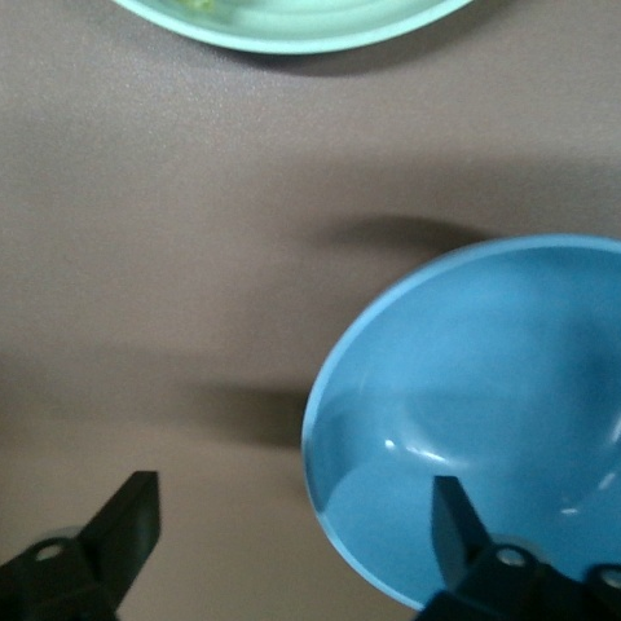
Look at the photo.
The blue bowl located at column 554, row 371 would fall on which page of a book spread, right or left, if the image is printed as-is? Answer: right
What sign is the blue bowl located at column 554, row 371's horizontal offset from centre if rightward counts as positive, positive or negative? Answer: positive
